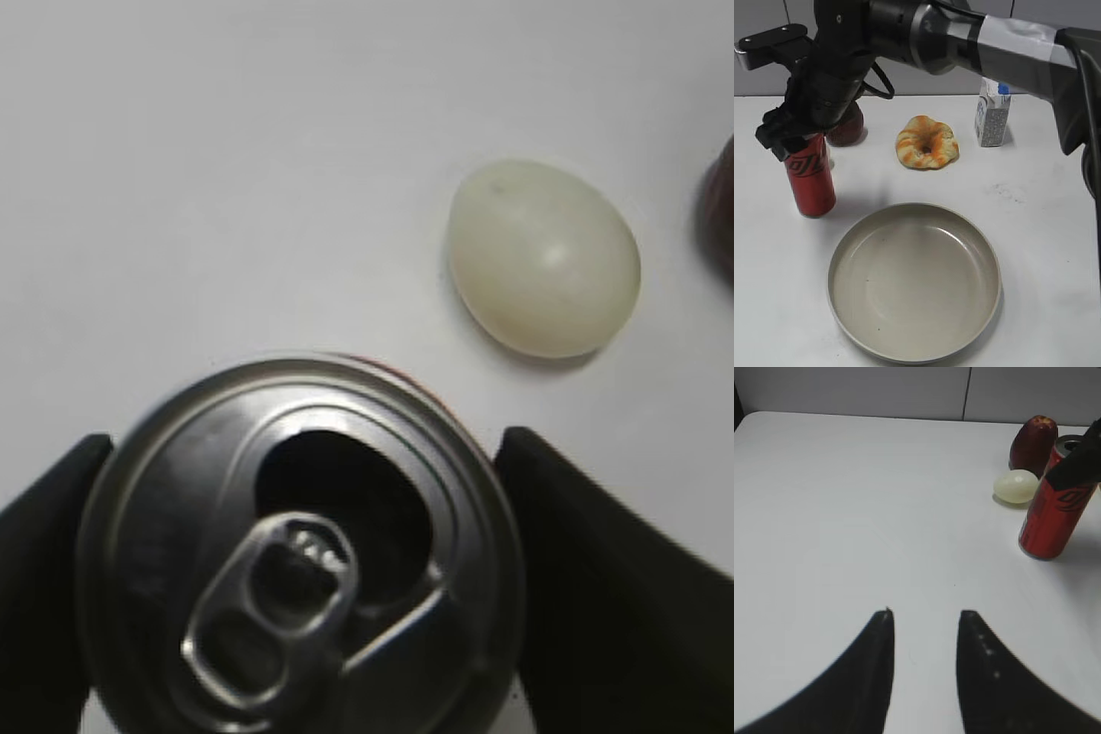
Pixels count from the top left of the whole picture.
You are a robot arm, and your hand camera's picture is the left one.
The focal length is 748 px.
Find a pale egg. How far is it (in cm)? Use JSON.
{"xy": [542, 257], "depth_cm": 17.2}
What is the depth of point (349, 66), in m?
0.23
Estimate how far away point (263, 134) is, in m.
0.23
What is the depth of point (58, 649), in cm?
9.0
